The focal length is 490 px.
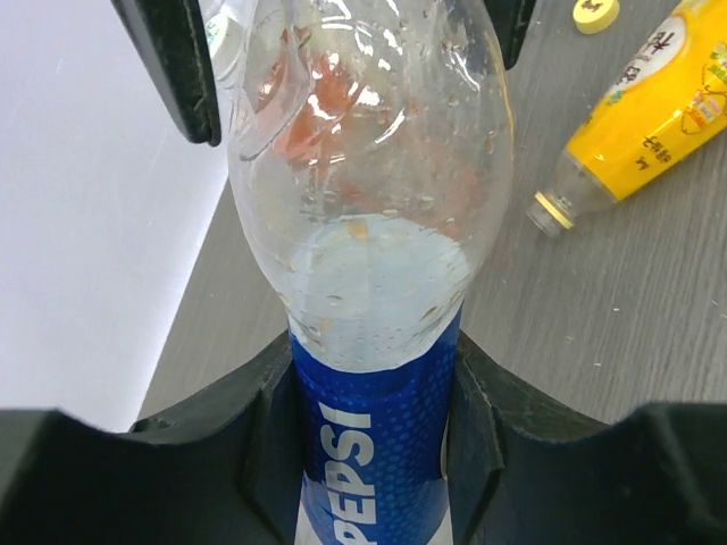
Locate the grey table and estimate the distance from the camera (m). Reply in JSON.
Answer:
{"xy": [696, 329], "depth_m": 0.255}

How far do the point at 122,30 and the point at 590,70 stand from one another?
20.59 inches

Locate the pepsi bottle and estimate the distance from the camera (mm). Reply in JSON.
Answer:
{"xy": [373, 262], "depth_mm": 82}

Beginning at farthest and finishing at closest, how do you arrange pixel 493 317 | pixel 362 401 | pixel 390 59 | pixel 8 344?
pixel 8 344, pixel 493 317, pixel 362 401, pixel 390 59

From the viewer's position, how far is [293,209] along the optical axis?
8.2cm

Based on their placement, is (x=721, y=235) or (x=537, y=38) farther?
(x=537, y=38)

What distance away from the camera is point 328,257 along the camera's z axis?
82 mm

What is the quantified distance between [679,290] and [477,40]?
24.5 centimetres

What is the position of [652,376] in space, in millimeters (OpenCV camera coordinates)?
(159, 57, 262)

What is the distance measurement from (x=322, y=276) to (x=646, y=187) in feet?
0.929

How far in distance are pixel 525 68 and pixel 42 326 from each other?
578 millimetres

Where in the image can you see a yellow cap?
[595,13]

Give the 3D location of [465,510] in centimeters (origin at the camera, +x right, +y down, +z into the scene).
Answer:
(2.2, 5.2, 10.6)

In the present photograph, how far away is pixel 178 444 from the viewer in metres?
0.056

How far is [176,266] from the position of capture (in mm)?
665

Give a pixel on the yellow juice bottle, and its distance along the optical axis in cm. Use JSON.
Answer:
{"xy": [696, 91], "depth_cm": 24.1}

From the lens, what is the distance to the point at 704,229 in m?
0.266

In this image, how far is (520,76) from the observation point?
388mm

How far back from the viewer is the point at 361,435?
10.2 centimetres

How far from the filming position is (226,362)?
54.1 cm

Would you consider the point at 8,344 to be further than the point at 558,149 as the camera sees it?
Yes
